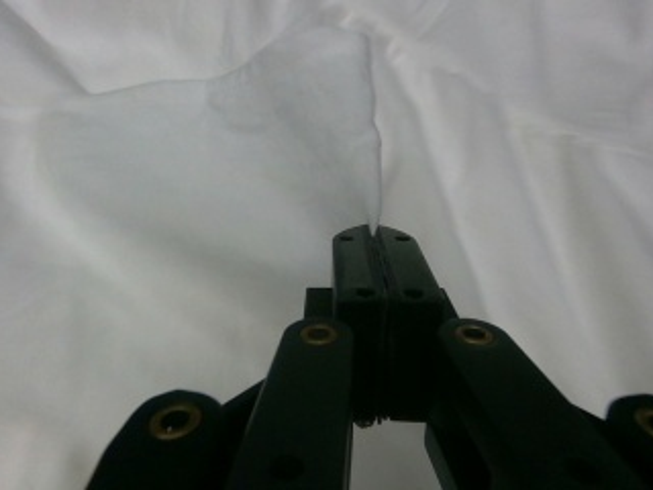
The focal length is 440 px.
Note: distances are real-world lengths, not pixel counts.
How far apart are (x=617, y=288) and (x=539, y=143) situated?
81mm

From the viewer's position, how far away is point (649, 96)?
24.9 cm

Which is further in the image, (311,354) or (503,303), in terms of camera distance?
(503,303)

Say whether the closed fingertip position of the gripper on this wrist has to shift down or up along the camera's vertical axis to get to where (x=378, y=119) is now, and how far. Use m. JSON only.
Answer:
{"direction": "up", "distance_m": 0.071}

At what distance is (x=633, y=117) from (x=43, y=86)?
0.315 meters

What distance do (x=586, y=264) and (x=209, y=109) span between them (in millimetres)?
190

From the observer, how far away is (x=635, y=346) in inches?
6.80

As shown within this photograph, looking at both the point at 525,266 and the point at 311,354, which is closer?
the point at 311,354

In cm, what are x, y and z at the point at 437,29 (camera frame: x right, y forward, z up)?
(6.6, 26.2, 12.8)

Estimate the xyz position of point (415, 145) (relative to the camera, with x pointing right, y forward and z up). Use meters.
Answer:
(0.043, 0.215, 0.048)

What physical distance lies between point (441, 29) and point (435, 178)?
113 mm

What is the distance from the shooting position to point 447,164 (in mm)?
212

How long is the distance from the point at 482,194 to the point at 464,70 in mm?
87

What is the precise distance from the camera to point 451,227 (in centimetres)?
19.4

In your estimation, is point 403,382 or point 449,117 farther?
point 449,117

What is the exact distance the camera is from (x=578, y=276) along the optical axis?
186 millimetres

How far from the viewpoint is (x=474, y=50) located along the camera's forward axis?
257 mm

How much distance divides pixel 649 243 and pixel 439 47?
0.494ft

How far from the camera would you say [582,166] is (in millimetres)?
218

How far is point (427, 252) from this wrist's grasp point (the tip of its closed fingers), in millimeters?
82

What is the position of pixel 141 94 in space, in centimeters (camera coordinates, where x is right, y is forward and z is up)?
(-9.4, 22.4, 7.6)

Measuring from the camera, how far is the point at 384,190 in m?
0.202

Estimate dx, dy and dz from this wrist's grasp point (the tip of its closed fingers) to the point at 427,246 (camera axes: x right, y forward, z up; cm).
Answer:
(3.4, 7.6, 0.8)

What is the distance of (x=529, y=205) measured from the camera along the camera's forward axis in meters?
0.204

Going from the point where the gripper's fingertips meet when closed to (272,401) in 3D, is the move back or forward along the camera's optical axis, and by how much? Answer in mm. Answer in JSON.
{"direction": "back", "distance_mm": 54}
